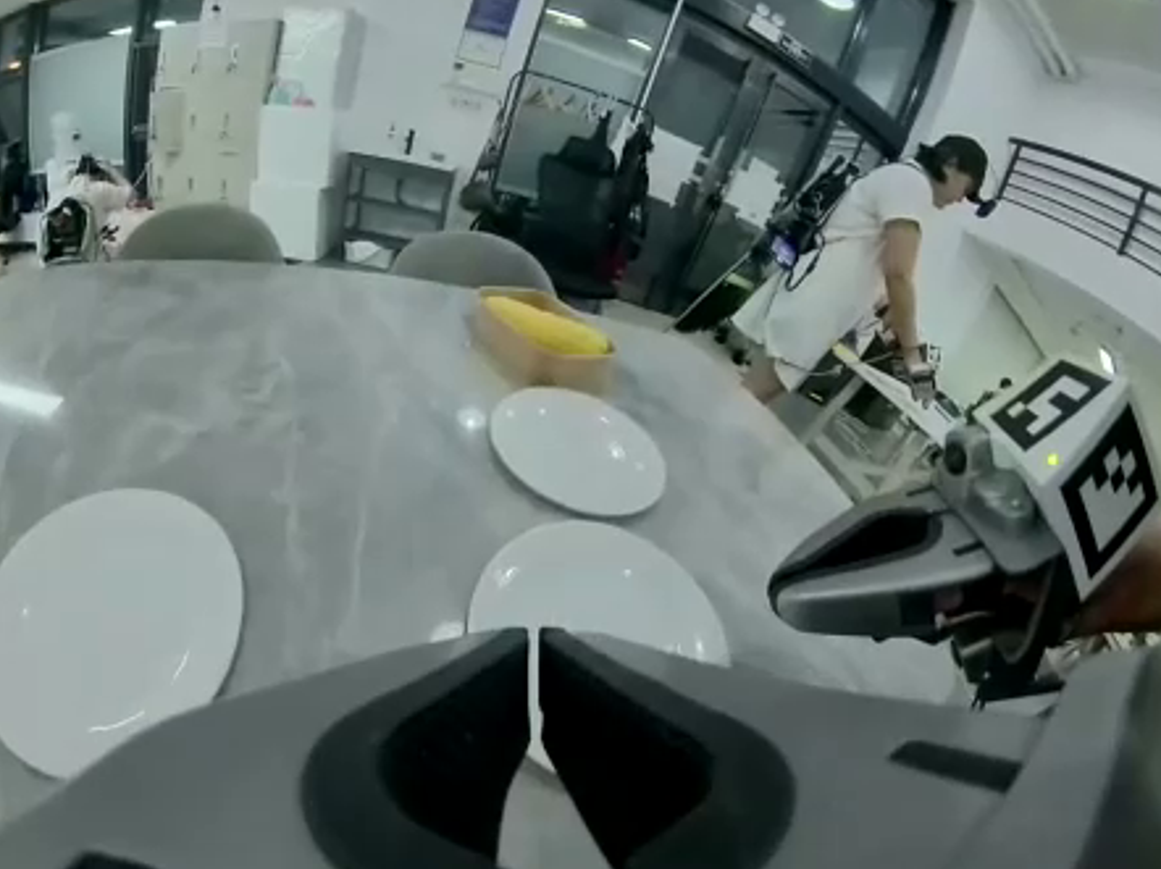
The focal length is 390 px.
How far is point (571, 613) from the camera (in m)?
0.22
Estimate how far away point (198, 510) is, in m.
0.18
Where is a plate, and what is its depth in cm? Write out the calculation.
Pixel: (560, 442)
Endpoints: (494, 409), (661, 493)
Size in pixels = √((661 - 494)² + (493 - 409)²) = 187 px
True size ≈ 15.4 cm
Depth = focal length · true size / size in pixels = 390 · 15.4 / 187 = 32.1 cm
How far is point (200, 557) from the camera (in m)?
0.17
